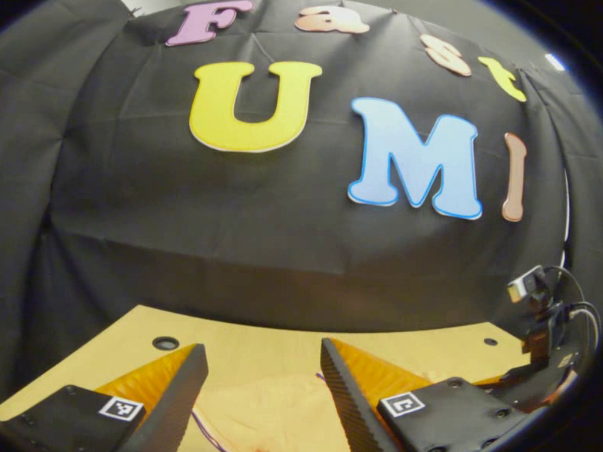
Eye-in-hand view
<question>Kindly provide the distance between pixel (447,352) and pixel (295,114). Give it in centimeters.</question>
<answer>57.8 cm</answer>
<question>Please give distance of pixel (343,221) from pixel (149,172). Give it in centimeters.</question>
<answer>38.2 cm</answer>
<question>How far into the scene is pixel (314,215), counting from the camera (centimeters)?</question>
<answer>That's 43.0 cm.</answer>
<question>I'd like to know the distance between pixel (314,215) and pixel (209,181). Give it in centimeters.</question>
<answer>Around 20.0 cm, point to point.</answer>
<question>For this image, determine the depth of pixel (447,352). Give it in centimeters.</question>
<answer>I'd say 35.8 cm.</answer>
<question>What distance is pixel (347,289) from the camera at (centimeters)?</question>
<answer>The camera is 45.4 cm from pixel (347,289).</answer>
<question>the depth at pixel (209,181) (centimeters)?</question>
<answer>Looks like 41.1 cm.</answer>
